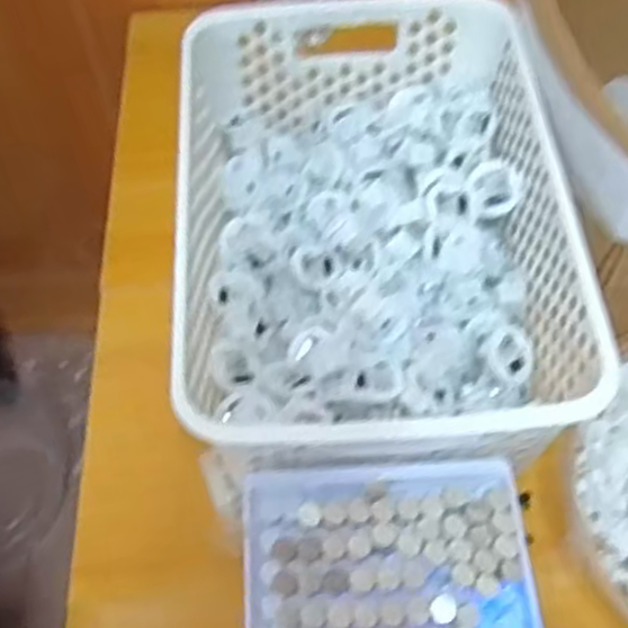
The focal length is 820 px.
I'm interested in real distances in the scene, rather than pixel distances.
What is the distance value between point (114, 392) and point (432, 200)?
23.2 centimetres

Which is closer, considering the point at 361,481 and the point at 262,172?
the point at 361,481

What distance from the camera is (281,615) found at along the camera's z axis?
0.359 m

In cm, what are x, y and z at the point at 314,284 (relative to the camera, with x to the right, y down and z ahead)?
(0.0, -1.7, 49.1)

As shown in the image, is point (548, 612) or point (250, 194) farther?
point (250, 194)

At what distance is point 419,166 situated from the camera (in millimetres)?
535

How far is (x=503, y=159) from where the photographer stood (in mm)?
514

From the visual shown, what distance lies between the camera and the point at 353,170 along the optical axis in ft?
1.793

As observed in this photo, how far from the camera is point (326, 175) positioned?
0.547 metres

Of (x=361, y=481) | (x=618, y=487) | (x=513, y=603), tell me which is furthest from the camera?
(x=618, y=487)

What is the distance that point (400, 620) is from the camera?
354 millimetres

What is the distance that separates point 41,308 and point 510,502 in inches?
34.42

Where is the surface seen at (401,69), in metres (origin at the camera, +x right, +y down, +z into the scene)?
(0.060, -0.167, 0.577)

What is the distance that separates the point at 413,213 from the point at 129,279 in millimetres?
201

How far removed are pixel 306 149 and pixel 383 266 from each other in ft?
0.388

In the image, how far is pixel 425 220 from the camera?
50.2 cm

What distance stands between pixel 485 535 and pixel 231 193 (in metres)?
0.280

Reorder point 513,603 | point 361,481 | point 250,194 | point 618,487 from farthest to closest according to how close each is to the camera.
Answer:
point 250,194 > point 618,487 > point 361,481 > point 513,603

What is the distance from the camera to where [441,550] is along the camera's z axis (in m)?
0.370

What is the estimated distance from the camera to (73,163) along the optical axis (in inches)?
41.67

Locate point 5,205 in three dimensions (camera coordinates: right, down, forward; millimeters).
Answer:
(-396, -138, 1051)

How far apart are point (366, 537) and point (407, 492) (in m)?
0.031

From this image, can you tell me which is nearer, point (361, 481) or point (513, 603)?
point (513, 603)
